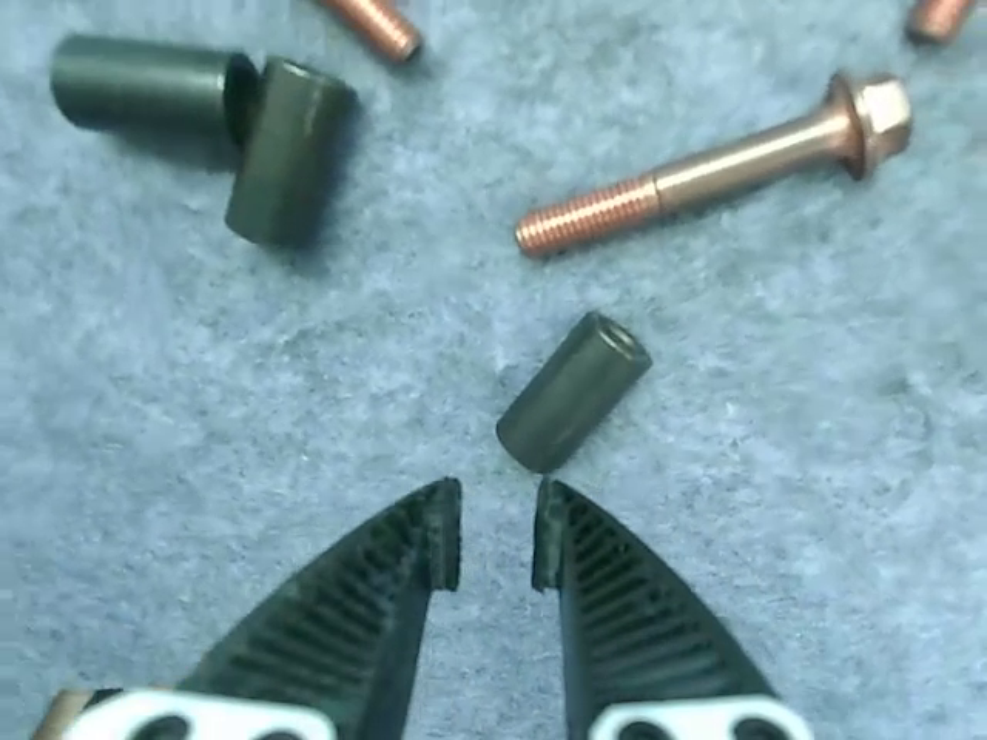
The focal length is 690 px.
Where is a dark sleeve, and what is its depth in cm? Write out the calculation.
Pixel: (574, 390)
Opposite edges: (513, 458), (627, 330)
Size in the image = √((627 − 513)² + (458 − 330)²) = 171 px
Real size ≈ 3.8 cm
Depth = focal length × real size ÷ size in the image = 690 × 3.8 ÷ 171 = 15.3 cm
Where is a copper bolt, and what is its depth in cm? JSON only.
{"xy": [717, 162], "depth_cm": 13.4}
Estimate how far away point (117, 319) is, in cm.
16.3
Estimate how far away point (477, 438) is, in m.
0.167
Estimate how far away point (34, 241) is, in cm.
15.9
